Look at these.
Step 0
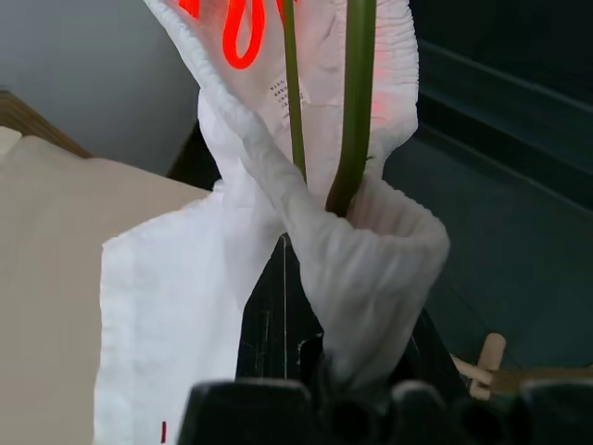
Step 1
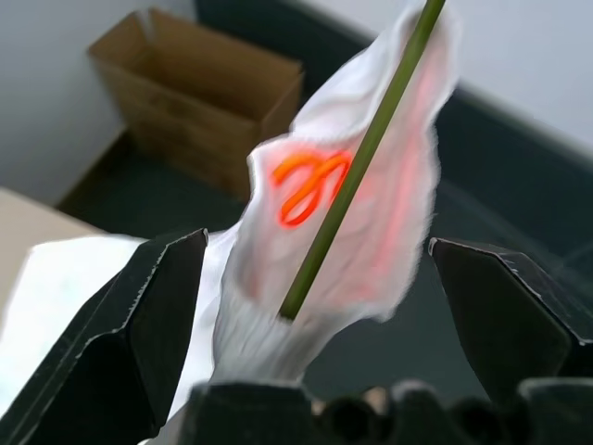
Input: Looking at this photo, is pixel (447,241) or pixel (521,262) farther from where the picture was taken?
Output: pixel (447,241)
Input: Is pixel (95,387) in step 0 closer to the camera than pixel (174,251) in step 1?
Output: no
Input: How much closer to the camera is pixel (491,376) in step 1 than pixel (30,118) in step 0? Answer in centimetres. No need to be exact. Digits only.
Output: 43
